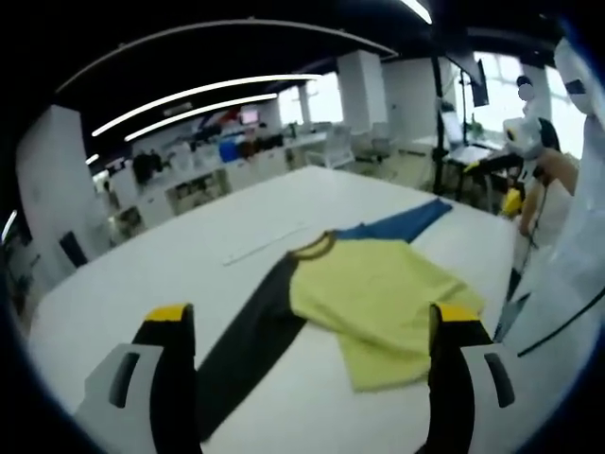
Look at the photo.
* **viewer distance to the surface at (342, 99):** 3882 millimetres.
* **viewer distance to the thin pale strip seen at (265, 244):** 559 millimetres.
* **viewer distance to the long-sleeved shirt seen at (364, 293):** 355 millimetres.
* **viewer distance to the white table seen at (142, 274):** 482 millimetres.
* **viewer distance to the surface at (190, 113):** 4432 millimetres.
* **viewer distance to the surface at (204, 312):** 355 millimetres.
